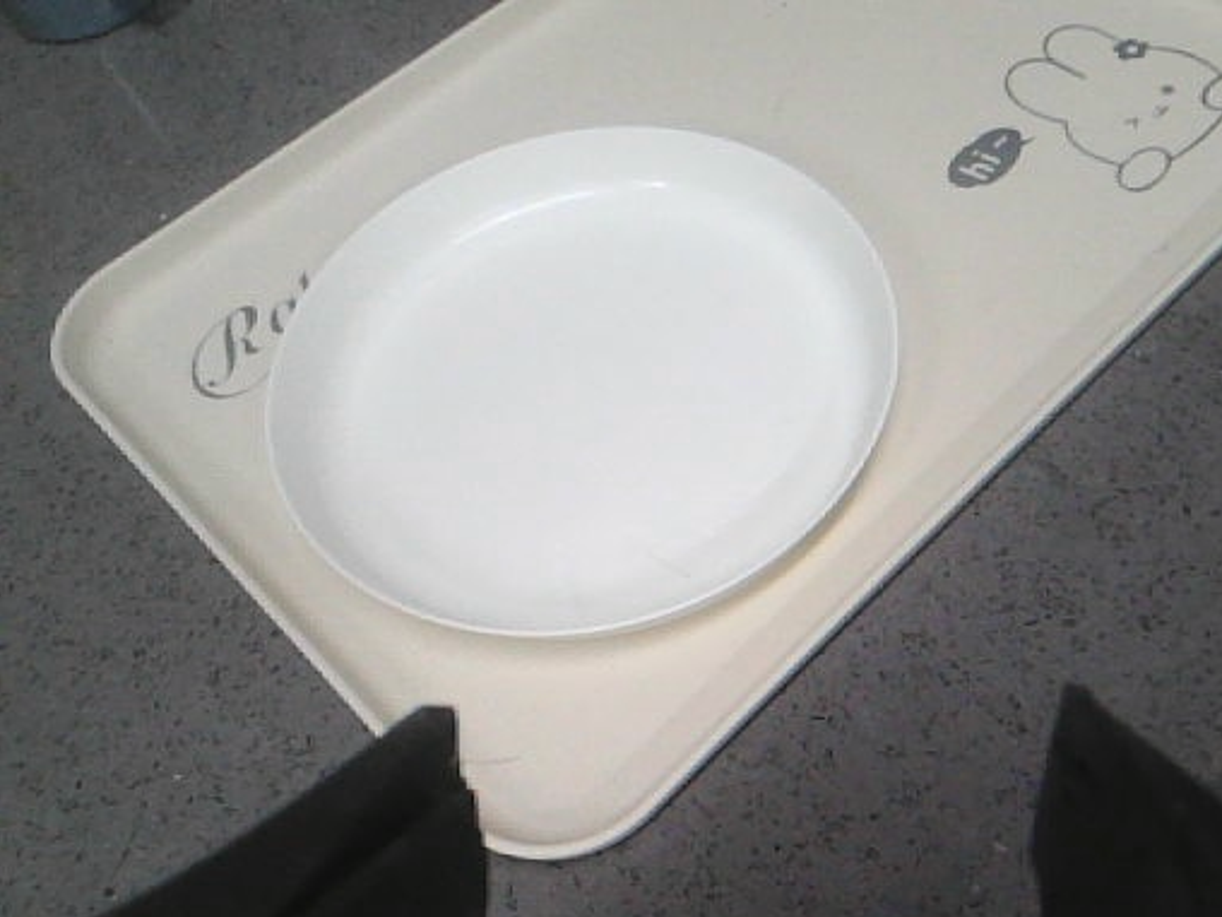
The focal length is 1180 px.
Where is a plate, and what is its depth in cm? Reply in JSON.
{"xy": [583, 383], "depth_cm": 36.3}
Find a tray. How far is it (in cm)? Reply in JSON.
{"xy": [1042, 162], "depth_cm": 39.3}
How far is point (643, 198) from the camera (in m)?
0.40
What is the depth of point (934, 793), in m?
0.29
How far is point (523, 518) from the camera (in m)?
0.34
